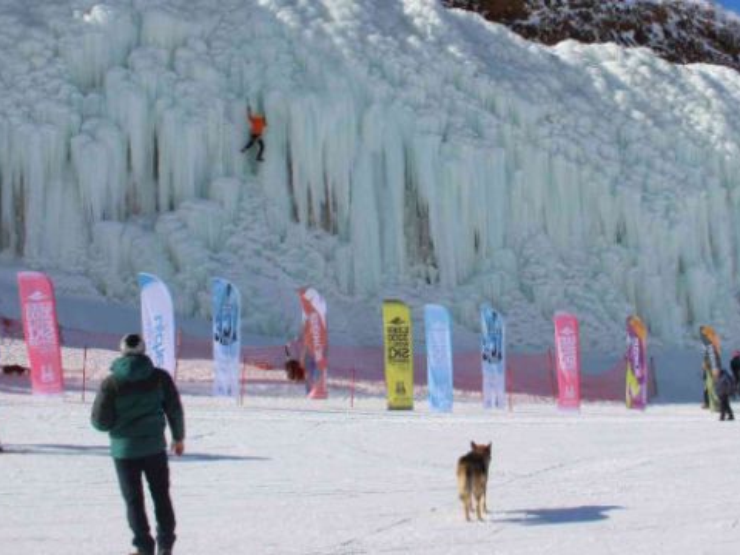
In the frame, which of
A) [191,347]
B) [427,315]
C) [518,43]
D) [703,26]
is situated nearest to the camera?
[427,315]

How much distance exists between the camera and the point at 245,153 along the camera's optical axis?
27.7 metres

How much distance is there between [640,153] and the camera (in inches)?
1294

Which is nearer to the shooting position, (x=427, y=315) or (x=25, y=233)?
(x=427, y=315)

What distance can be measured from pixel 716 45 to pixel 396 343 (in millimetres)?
51343

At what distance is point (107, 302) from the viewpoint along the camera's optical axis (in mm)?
24764

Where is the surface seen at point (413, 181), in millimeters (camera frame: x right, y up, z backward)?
(1239, 2716, -28952)

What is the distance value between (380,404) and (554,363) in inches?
312

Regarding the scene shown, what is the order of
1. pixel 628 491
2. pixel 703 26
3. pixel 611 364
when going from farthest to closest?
pixel 703 26
pixel 611 364
pixel 628 491

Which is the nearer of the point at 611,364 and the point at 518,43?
the point at 611,364

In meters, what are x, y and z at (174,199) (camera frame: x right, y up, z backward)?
(-5.05, 2.02, -26.73)

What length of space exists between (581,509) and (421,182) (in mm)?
21795

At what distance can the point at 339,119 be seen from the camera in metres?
28.4

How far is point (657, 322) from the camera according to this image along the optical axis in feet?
99.4

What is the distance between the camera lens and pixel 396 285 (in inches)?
1102

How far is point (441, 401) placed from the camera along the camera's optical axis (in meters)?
17.7

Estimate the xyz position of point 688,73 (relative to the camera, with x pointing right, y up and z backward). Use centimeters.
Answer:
(1169, 750, -3756)

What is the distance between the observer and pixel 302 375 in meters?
20.3

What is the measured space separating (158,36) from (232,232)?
6119 millimetres

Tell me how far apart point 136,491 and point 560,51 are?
3240cm

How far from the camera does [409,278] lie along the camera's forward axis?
28220mm

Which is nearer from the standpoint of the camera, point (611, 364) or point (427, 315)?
point (427, 315)

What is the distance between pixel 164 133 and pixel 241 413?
44.8 ft
